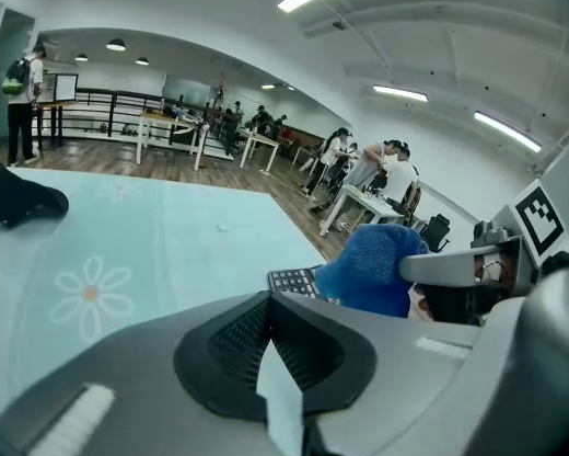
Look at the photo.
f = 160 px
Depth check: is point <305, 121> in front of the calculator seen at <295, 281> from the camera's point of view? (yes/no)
no
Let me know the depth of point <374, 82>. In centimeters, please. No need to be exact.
315 cm
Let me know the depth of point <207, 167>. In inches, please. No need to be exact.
105 in
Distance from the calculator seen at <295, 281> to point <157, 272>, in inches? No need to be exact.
11 in
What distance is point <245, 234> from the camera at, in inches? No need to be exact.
18 in
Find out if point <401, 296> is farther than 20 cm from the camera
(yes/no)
no
